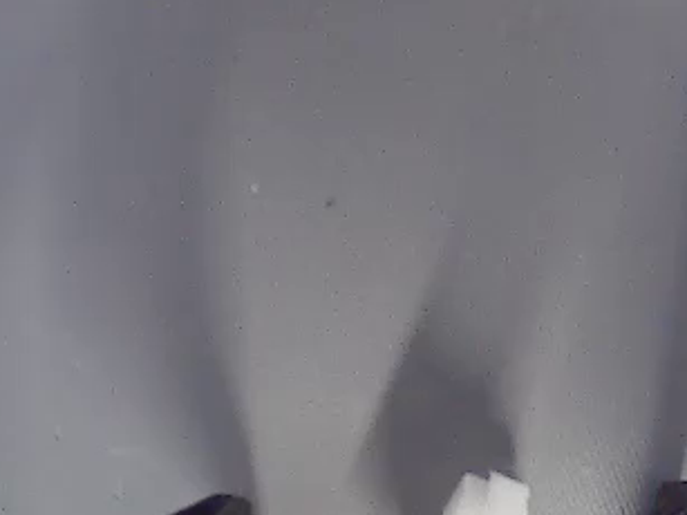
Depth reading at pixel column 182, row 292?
That's 9.2 centimeters.

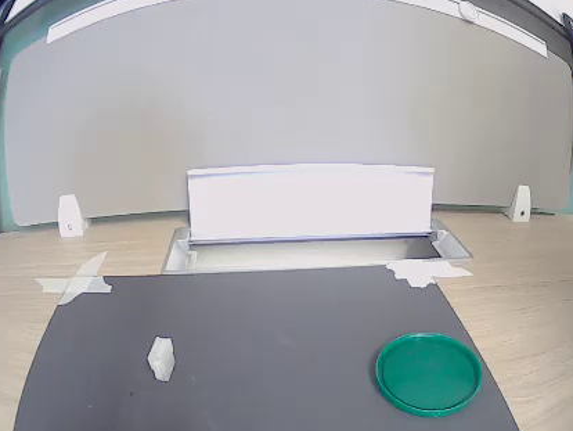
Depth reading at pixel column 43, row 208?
That's 46.7 centimeters.

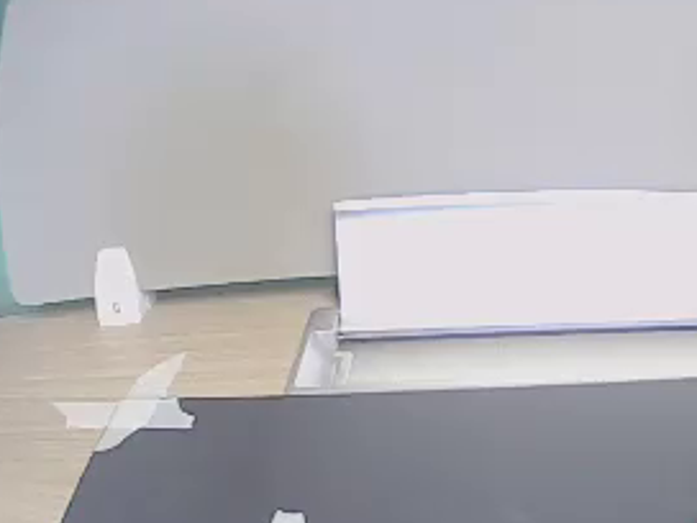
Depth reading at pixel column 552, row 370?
That's 44.0 centimeters.

